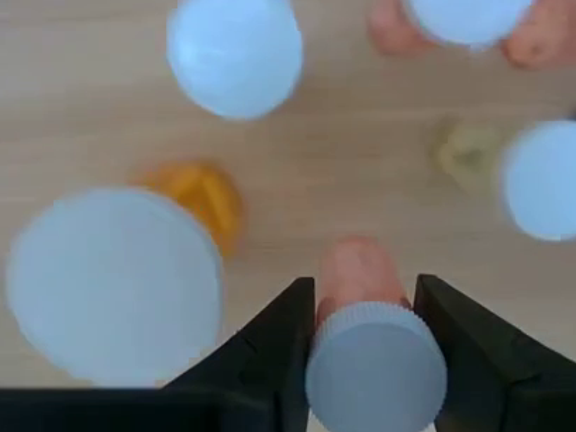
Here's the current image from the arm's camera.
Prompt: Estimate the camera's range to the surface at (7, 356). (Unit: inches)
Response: 7.7 inches

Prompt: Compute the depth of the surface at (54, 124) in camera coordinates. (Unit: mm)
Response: 158 millimetres

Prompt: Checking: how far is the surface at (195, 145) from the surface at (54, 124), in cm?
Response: 4.7 centimetres

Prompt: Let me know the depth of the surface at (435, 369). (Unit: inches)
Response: 3.0 inches

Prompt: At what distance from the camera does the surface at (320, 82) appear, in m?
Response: 0.149 metres

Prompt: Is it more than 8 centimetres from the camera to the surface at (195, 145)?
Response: yes

